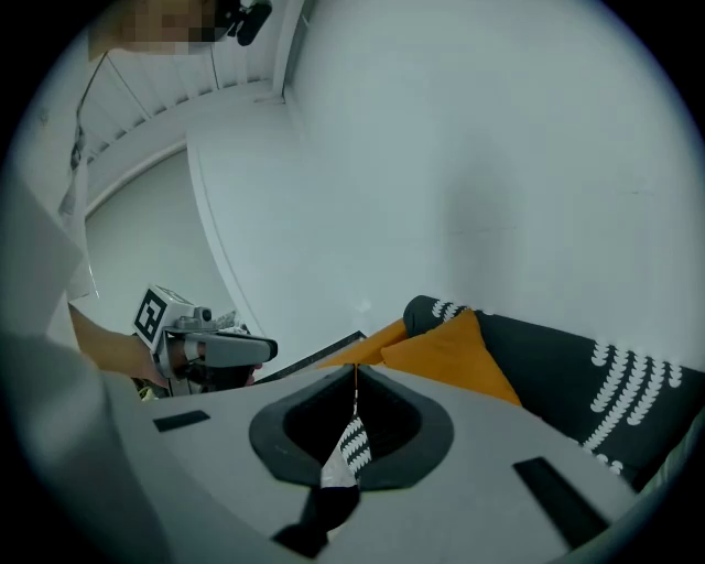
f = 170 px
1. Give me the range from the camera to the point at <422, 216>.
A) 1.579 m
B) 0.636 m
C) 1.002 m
B)
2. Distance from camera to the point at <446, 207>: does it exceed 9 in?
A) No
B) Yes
B)
